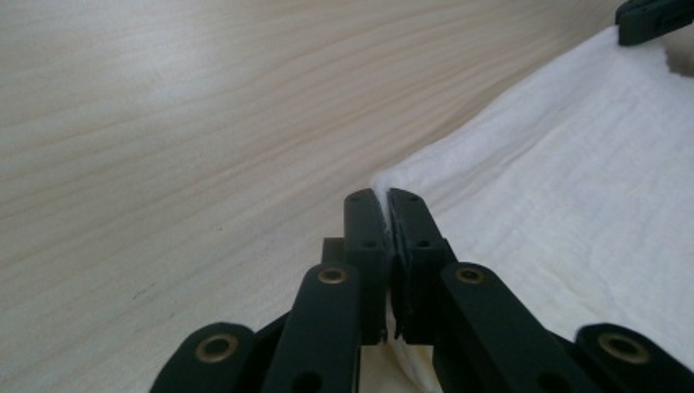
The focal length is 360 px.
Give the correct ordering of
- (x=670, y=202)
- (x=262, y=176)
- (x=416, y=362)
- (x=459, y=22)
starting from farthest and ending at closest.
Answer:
1. (x=459, y=22)
2. (x=670, y=202)
3. (x=262, y=176)
4. (x=416, y=362)

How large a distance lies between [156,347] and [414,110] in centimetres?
14.7

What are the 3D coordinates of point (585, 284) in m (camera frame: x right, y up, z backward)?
(0.090, -0.033, -0.133)

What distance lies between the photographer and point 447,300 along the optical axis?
6.8 cm

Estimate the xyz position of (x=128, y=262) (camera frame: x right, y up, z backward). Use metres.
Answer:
(-0.066, -0.020, -0.107)

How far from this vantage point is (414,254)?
0.077 m

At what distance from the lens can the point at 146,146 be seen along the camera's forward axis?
0.426 ft

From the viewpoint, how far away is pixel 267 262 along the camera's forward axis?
118 mm

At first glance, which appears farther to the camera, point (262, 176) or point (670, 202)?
point (670, 202)

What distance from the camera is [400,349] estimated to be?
92mm

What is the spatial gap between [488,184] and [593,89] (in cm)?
13.3

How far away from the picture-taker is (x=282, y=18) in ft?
0.637

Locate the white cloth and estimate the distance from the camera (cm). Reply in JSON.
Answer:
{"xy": [573, 179], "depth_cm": 17.8}

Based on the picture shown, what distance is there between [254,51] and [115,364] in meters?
0.142

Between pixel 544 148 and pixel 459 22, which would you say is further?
pixel 459 22

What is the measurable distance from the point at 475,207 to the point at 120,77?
15.6cm

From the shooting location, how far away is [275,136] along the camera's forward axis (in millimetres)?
148

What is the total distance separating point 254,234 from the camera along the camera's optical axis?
0.122 metres
